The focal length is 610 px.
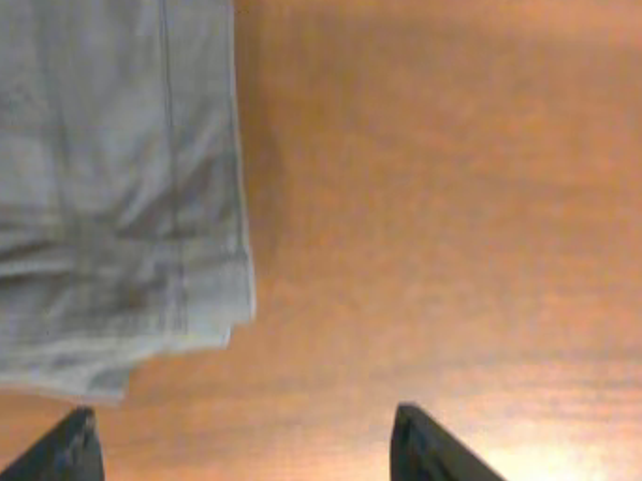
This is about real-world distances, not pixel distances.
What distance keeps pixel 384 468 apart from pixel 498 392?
0.093 metres

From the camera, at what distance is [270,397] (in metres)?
0.355

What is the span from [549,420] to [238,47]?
31.6 cm

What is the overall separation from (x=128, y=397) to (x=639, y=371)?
13.90 inches

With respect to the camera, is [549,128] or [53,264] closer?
[53,264]

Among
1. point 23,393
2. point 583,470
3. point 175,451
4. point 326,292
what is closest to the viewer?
point 23,393

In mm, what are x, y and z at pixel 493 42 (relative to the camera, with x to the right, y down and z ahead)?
(118, -138, 434)

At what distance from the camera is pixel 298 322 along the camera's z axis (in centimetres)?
36.5

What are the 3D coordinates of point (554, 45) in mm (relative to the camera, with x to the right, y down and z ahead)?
(167, -140, 453)

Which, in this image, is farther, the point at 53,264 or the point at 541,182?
the point at 541,182

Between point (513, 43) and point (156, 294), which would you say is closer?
point (156, 294)

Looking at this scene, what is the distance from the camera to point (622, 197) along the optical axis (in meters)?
0.465

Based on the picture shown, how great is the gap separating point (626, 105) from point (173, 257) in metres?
0.364

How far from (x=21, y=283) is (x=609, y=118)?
415mm

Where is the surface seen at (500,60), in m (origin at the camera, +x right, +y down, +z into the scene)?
(0.124, -0.125, 0.435)

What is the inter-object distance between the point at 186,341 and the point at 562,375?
0.862ft

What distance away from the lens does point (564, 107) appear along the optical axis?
1.482ft

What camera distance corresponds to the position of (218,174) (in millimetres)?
309

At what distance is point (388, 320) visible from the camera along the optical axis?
0.387m

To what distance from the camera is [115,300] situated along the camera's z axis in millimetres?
286

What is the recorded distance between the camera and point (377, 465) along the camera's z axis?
0.376m

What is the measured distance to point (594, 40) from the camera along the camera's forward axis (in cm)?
46.8

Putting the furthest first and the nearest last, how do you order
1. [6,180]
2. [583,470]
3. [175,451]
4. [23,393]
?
1. [583,470]
2. [175,451]
3. [23,393]
4. [6,180]
